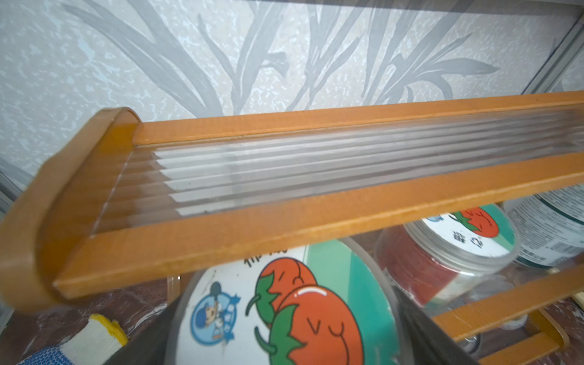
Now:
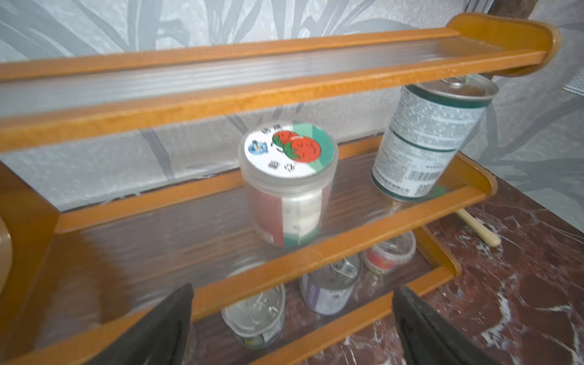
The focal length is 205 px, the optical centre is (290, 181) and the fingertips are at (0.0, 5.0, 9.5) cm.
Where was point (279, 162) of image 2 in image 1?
[463, 235]
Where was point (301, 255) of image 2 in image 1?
[443, 320]
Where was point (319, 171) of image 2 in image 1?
[511, 251]
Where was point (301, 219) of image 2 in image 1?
[462, 289]
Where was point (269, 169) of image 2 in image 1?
[456, 242]
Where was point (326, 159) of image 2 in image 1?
[510, 236]
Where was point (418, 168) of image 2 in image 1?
[569, 241]
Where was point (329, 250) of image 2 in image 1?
[475, 319]
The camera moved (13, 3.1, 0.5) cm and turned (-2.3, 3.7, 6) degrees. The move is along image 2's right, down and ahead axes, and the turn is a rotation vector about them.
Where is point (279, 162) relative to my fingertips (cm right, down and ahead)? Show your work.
Same point in image 1: (463, 235)
Lens distortion: small
Without the rotation = (463, 235) rotated by (2.3, -3.7, -6) degrees = (444, 207)
Parallax in x = 444 - 279 = 165 px
Pixels from centre = 444 - 290 = 154 px
Depth = (focal length * move right - pixels from centre * move ahead) / parallax = (205 * 13 - 154 * 0.5) / 165 = (2665 - 77) / 165 = 2588 / 165 = 15.7 cm
Right of the camera ≈ -0.9 cm
Down from the camera ≈ -1.3 cm
From the fingertips = (right, down, depth) - fingertips = (-0.9, -1.3, 15.7) - (0.0, 5.0, 9.5) = (-0.9, -6.3, 6.2) cm
If I closed now, would that point be between the fingertips? no
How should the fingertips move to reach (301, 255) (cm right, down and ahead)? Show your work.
Same point in image 1: (443, 320)
Lens distortion: small
Without the rotation = (443, 320) rotated by (2.3, -3.7, -6) degrees = (432, 288)
Parallax in x = 432 - 301 = 131 px
Pixels from centre = 432 - 290 = 142 px
Depth = (focal length * move right - pixels from centre * move ahead) / parallax = (205 * 13 - 142 * 0.5) / 131 = (2665 - 71) / 131 = 2594 / 131 = 19.8 cm
Right of the camera ≈ 1.0 cm
Down from the camera ≈ 6.6 cm
From the fingertips = (right, down, depth) - fingertips = (1.0, 6.6, 19.8) - (0.0, 5.0, 9.5) = (1.0, 1.6, 10.3) cm
If I closed now, would that point be between the fingertips? no
